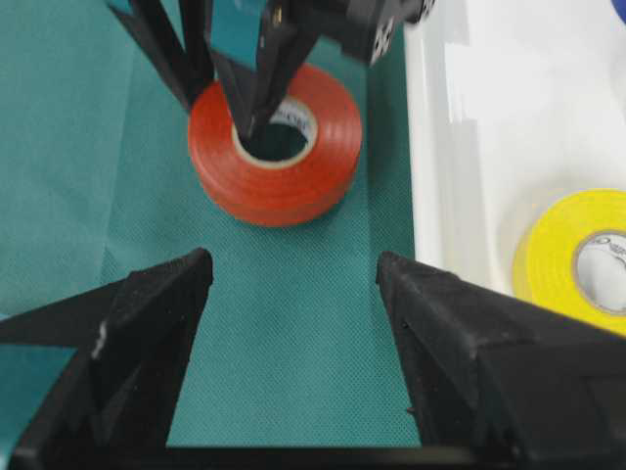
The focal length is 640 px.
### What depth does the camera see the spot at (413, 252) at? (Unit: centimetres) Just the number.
28.7

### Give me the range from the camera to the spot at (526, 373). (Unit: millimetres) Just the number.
82

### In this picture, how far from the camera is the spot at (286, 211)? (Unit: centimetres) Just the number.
24.8

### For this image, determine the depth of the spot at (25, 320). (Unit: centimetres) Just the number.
9.7

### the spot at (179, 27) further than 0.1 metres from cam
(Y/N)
Y

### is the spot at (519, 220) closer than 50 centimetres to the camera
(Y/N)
Y

